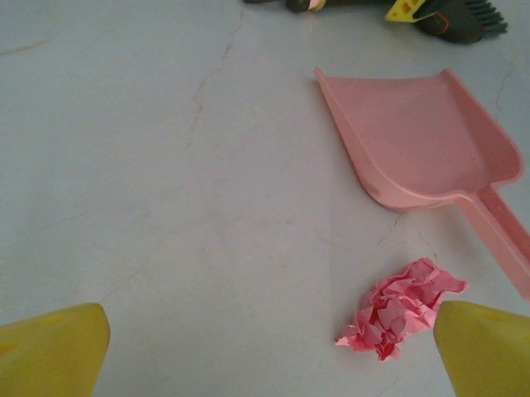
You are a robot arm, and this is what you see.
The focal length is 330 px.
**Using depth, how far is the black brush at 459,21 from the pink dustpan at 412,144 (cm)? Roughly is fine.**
16 cm

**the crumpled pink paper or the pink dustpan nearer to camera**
the crumpled pink paper

